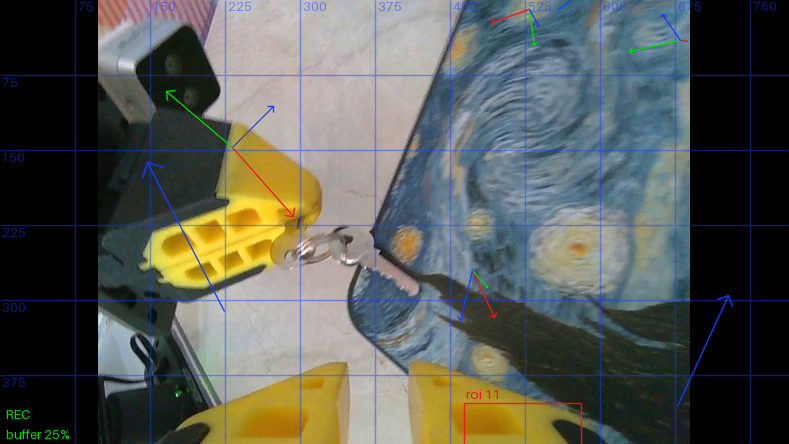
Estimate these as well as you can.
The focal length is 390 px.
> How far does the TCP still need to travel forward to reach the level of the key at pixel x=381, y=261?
5.4 cm
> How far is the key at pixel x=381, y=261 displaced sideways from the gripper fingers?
right: 0.2 cm
